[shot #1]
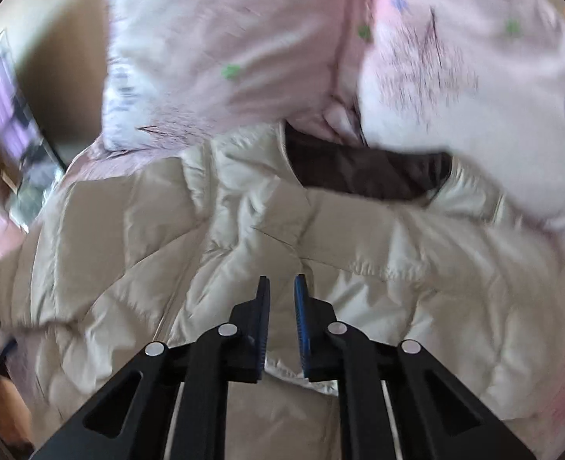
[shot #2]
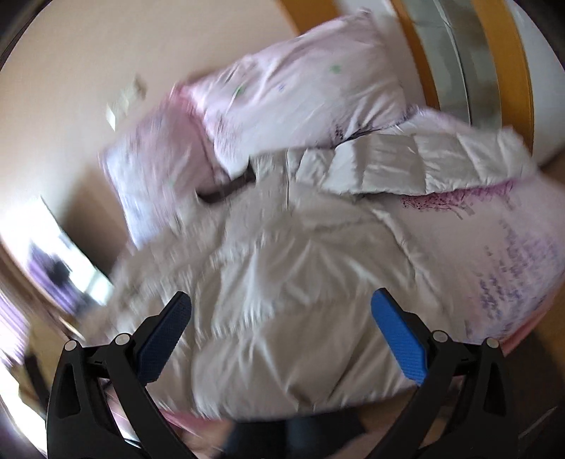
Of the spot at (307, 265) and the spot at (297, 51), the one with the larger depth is the spot at (297, 51).
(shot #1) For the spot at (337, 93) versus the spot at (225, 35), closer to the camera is the spot at (225, 35).
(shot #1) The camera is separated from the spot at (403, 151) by 230 millimetres.
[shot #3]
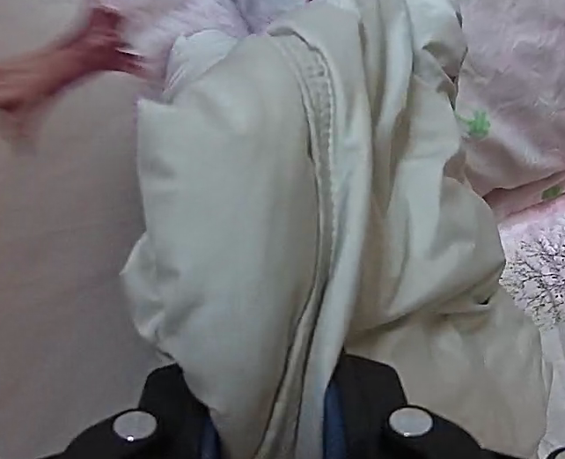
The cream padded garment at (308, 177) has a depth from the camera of 99 millimetres.
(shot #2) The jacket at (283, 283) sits 197 millimetres from the camera.
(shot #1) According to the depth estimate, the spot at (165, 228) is 220 millimetres from the camera.
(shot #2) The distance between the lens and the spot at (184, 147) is 537 millimetres.
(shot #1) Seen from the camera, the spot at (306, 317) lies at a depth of 86 millimetres.
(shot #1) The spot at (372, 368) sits 58 millimetres from the camera.
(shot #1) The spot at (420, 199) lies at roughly 216 millimetres from the camera.
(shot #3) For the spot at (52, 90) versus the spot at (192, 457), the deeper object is the spot at (52, 90).
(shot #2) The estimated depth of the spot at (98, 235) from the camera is 824 millimetres.
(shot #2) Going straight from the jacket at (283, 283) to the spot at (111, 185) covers 809 millimetres.
